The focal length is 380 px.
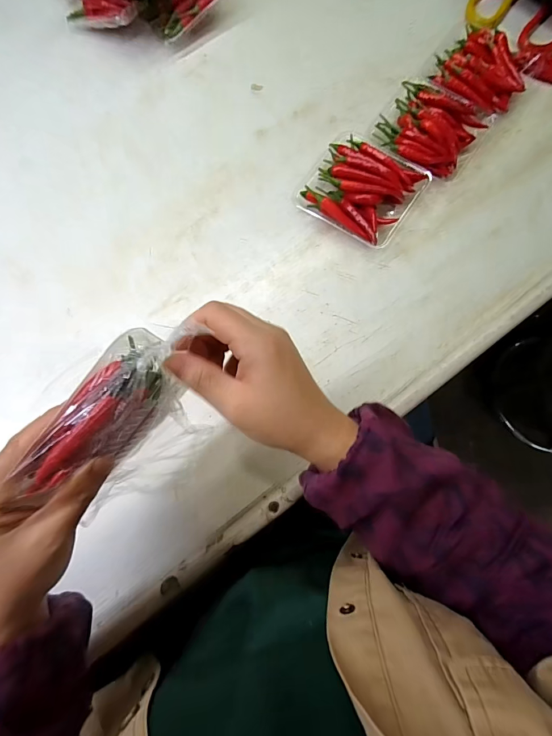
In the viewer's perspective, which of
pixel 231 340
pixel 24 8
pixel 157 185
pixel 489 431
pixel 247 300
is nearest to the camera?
pixel 231 340

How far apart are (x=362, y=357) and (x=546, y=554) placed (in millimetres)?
233

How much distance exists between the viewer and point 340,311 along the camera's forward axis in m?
0.427

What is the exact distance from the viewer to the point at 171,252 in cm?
45.1

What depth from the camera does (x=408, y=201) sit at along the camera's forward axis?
17.97 inches

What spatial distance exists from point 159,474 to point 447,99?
0.544 m

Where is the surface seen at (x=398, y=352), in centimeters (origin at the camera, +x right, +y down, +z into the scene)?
(13.5, -1.7, 41.4)

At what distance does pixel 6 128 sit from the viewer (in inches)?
20.13

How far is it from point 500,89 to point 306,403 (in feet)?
1.739

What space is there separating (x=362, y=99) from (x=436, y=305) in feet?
1.008

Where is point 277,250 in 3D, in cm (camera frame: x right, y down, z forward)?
(0.2, -13.9, 44.4)

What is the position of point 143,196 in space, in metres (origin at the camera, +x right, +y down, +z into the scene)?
(-0.169, -0.219, 0.480)

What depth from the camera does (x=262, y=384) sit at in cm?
22.1

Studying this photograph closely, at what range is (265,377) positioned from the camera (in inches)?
8.71

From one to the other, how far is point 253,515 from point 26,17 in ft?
2.516

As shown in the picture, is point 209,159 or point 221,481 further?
point 209,159

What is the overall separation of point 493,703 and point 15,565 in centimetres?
24.7

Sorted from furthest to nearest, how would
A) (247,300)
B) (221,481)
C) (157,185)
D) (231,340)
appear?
1. (157,185)
2. (247,300)
3. (221,481)
4. (231,340)

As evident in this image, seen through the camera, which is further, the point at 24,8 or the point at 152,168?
the point at 24,8

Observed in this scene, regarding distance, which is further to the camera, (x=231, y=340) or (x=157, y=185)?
(x=157, y=185)

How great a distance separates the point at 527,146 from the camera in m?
0.488

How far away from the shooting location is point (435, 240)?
1.494ft

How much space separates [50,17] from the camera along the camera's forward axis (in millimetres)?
548
